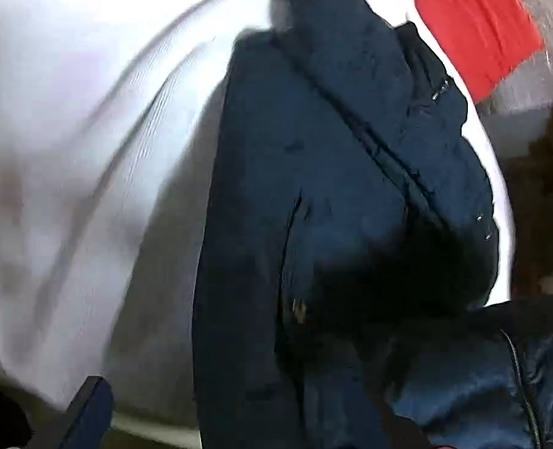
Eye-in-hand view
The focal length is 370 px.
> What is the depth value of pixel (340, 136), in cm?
About 28.7 cm
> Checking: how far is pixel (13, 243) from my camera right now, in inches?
About 5.5 in
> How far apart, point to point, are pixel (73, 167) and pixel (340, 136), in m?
About 0.199 m
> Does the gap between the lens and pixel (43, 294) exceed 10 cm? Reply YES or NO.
YES
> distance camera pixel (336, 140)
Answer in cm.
About 28.2 cm
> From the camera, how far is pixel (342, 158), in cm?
About 28.3 cm
